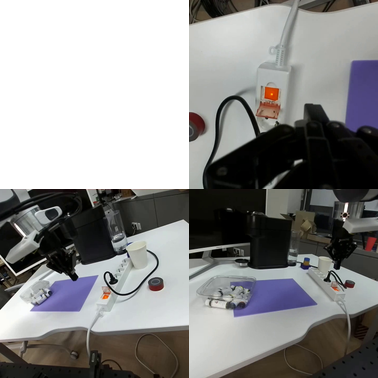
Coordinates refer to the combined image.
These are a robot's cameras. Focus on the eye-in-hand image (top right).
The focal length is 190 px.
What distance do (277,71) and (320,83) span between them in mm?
82

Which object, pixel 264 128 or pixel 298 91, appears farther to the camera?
pixel 298 91

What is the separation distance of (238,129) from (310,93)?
156mm

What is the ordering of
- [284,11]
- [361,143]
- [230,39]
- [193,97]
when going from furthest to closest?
[193,97]
[230,39]
[284,11]
[361,143]

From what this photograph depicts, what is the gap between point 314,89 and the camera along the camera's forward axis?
0.322 m

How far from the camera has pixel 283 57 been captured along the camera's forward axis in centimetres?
28.6

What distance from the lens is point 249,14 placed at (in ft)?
0.953

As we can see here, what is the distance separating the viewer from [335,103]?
328 mm

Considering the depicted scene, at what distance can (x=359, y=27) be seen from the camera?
28.1 cm

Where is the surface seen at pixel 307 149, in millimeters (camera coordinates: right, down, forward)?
(12, 27, 95)

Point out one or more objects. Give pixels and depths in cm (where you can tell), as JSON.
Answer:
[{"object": "extension cord", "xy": [274, 74]}, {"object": "orange-red switch", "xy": [271, 93], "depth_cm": 29.0}]

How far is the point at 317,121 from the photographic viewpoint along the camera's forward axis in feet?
0.438

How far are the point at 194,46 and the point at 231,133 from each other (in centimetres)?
17.2

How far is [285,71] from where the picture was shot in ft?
0.907

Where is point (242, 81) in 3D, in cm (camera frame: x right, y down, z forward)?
(-7.1, -2.2, 33.2)

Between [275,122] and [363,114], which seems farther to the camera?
[363,114]

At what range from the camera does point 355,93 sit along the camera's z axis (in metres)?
0.316

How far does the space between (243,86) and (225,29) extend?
0.096 metres
